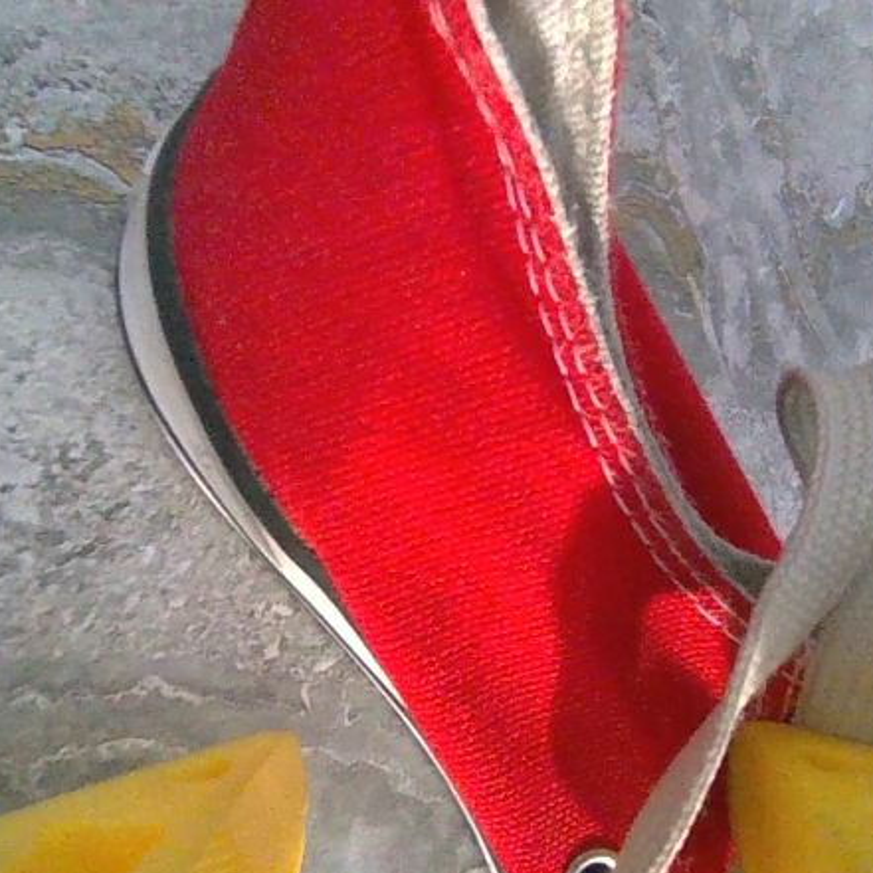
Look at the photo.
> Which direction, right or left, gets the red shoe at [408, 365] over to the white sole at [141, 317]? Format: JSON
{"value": "left"}
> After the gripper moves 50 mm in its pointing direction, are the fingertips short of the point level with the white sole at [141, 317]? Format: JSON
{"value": false}
